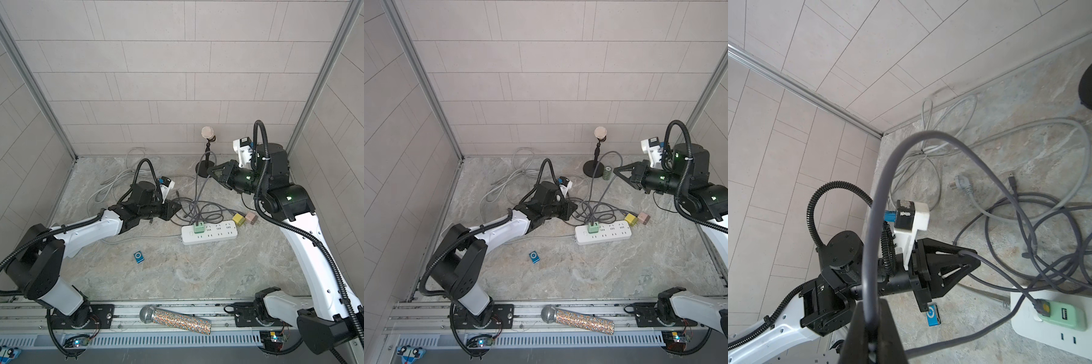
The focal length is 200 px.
how far is it the surface at column 995, row 130 to the surface at column 792, row 62
Report lengths in centimetres. -> 64.0 centimeters
Which is farther out, the surface at column 995, row 130 or the surface at column 828, row 177? -> the surface at column 828, row 177
Tell me: the surface at column 917, row 59 or the surface at column 1075, row 347, which is nearer the camera? -> the surface at column 1075, row 347
Between the surface at column 1037, row 212 and the surface at column 1075, row 347, what's the distance, in centimetres? -> 19.5 centimeters
Depth-wise, how much farther is the surface at column 792, row 62 than the surface at column 961, row 298, in centimetres? -> 14.7 centimeters
Not the pixel distance, the real one: how far is the surface at column 961, row 298 from the surface at column 917, row 59, in centimetres? -> 56.5 centimeters
